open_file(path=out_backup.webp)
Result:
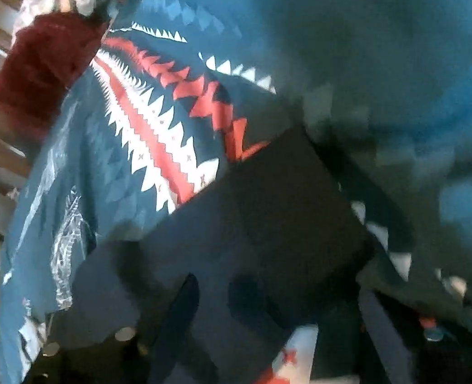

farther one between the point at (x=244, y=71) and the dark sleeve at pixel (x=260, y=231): point at (x=244, y=71)
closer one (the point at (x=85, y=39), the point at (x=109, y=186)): point at (x=109, y=186)
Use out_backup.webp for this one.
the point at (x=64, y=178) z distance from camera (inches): 21
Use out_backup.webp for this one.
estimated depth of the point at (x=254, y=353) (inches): 5
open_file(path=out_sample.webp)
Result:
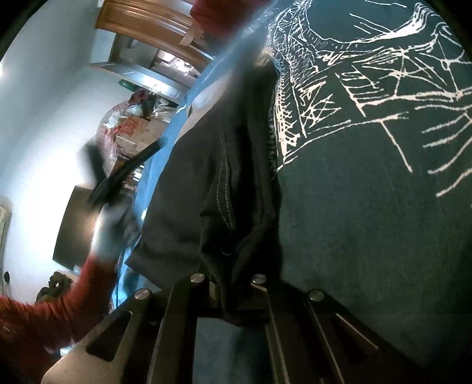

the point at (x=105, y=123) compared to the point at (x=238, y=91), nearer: point at (x=238, y=91)
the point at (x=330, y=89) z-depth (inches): 3
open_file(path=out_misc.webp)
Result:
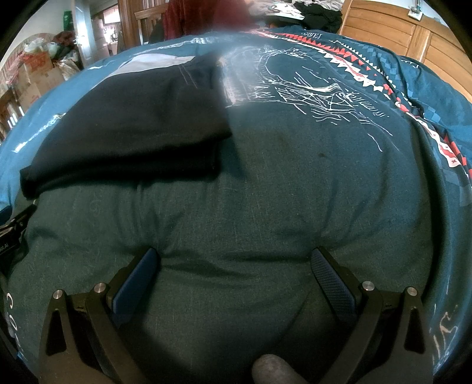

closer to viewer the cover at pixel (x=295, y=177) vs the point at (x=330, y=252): point at (x=330, y=252)
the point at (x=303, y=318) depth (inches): 3
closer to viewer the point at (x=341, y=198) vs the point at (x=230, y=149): point at (x=341, y=198)
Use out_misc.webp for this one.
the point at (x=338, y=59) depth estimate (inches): 12
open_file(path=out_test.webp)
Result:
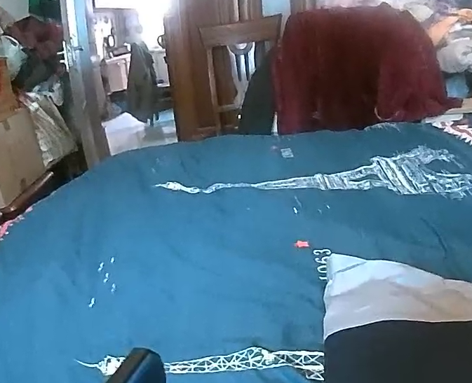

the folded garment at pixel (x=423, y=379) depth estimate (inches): 16
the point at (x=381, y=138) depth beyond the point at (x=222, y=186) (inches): 9
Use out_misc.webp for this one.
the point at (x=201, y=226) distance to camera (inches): 4
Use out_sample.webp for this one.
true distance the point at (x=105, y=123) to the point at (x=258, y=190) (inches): 93
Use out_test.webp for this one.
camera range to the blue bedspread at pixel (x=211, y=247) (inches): 31
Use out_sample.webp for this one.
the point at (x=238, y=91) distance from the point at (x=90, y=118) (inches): 105
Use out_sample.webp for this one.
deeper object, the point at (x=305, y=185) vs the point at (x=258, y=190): point at (x=258, y=190)
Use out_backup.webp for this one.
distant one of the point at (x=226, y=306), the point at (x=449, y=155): point at (x=226, y=306)
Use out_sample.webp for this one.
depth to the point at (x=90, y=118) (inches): 67
